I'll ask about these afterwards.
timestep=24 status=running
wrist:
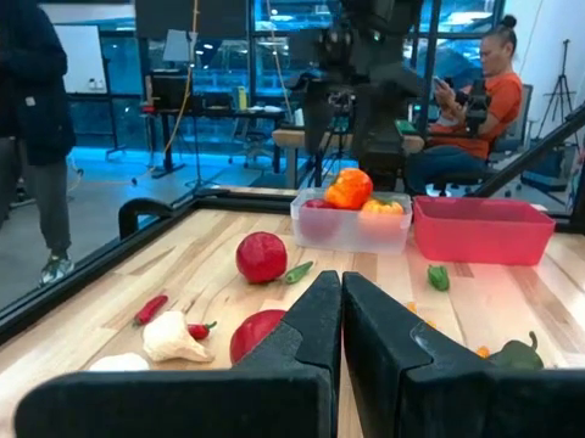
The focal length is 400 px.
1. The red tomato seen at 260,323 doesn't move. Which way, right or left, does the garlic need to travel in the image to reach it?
Right
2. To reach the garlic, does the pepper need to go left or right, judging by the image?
Left
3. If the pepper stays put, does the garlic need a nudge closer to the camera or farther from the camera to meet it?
Farther
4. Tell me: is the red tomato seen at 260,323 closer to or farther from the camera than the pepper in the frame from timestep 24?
Closer
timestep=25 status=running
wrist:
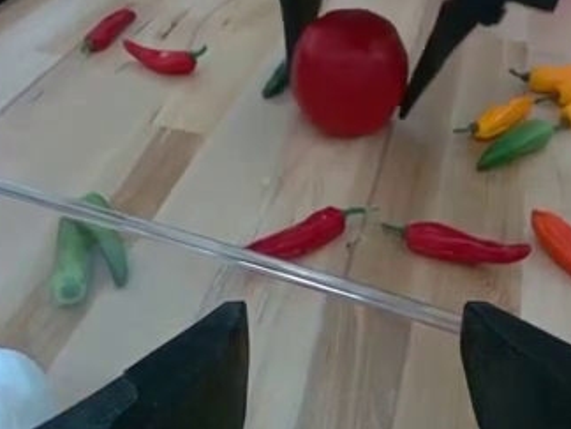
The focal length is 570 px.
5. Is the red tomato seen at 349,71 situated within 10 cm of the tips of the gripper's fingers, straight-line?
No
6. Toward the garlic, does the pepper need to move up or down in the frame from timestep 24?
Down
